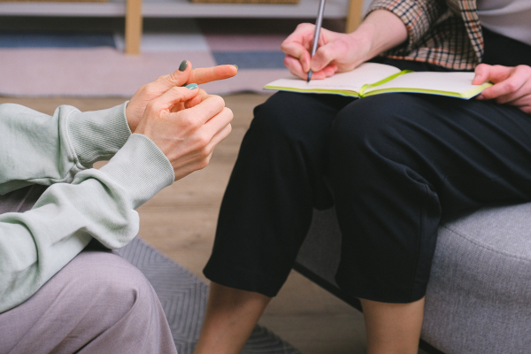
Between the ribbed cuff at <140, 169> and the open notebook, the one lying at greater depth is the open notebook.
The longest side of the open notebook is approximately thirty centimetres.
